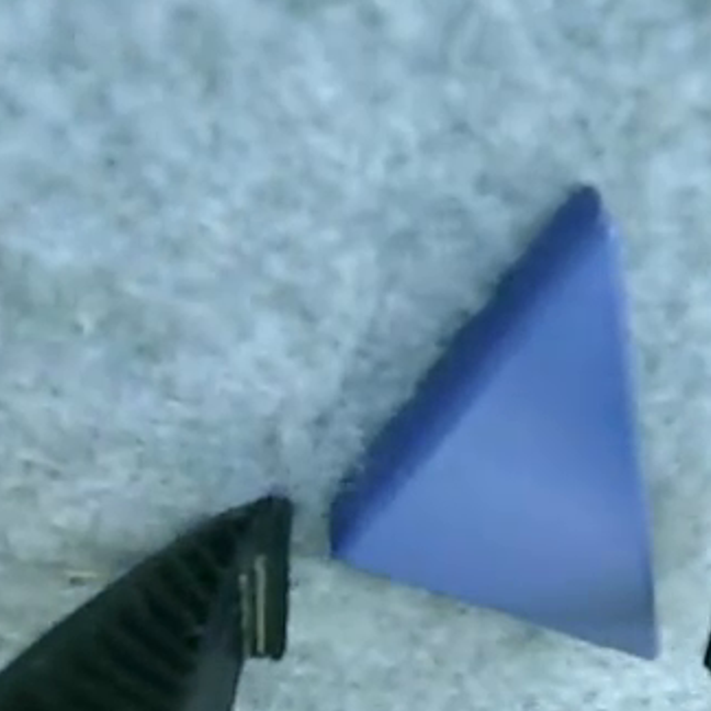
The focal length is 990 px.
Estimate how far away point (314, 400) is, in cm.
10.3
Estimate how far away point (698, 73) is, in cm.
8.5
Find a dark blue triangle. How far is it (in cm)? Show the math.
Pixel: (521, 429)
Edges: (377, 435), (637, 421)
Span in pixels = √((637 - 377)² + (435 - 421)²) = 260 px
Physical span ≈ 2.7 cm
Distance = focal length × physical span / span in pixels = 990 × 2.7 / 260 = 10.3 cm
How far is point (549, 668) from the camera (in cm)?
14.1
